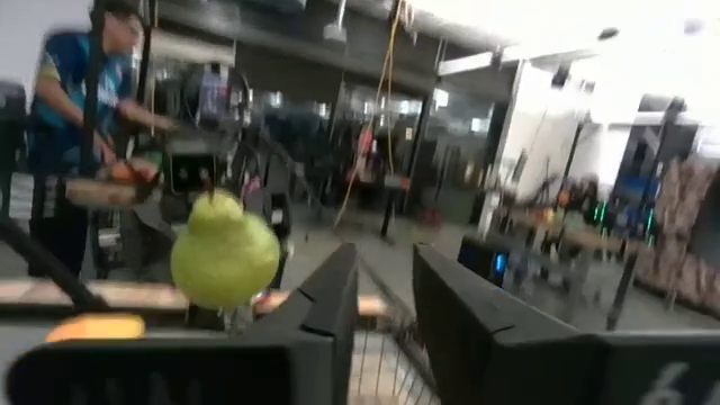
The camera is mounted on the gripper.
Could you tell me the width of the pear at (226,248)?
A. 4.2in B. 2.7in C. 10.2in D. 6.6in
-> B
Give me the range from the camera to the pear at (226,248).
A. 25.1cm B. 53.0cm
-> A
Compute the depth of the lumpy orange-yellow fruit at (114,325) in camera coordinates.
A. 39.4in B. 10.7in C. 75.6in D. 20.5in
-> D
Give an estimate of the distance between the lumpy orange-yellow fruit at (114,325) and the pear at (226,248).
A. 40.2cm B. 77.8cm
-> A
